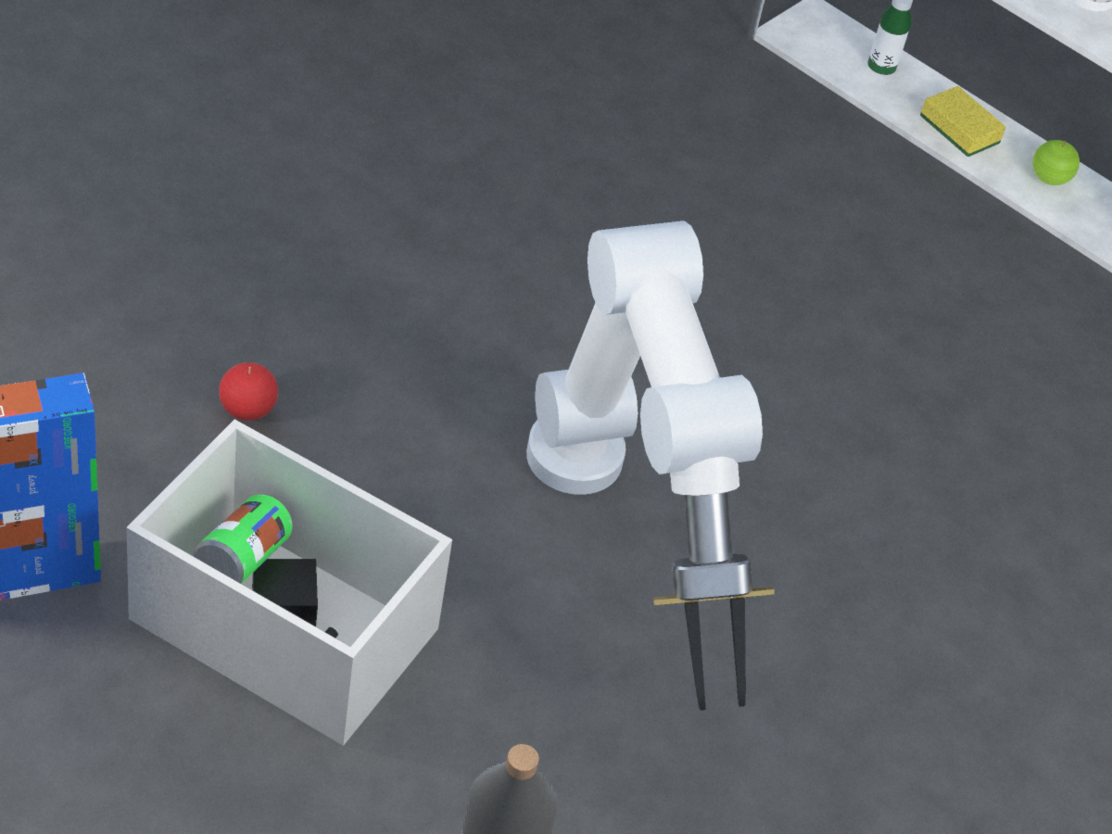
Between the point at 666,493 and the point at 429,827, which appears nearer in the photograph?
the point at 429,827

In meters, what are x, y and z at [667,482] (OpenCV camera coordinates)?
(0.143, 0.084, 2.694)

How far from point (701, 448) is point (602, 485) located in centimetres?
45.6

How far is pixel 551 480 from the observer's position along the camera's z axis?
2647mm

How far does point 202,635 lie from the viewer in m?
2.374

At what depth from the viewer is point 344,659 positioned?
2250 mm

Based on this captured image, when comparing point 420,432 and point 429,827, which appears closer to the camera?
point 429,827

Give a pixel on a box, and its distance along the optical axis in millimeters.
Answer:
(289, 586), 2435 millimeters

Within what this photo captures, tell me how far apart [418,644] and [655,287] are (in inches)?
20.03

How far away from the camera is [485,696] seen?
7.988ft

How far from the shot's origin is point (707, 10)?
338.2 centimetres

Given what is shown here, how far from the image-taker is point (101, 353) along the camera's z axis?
2.710m

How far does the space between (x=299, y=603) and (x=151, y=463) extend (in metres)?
0.314

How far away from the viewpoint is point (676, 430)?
7.211 feet

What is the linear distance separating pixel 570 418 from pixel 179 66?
0.948 metres

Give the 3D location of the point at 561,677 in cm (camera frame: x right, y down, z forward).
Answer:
(0.6, 30.6, 246.7)

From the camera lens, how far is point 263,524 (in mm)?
2413

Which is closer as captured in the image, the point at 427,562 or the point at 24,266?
the point at 427,562
